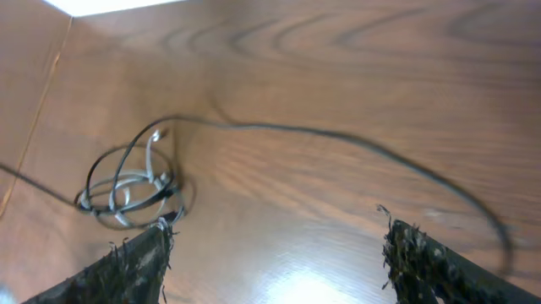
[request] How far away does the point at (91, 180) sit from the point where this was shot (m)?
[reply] 0.625 metres
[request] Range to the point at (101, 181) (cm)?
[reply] 60.3 centimetres
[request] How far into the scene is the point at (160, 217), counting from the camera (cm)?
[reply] 48.9 centimetres
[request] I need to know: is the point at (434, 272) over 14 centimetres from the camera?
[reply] no
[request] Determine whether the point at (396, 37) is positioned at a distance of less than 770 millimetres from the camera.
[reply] yes
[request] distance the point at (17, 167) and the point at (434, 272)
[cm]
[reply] 114.0 centimetres
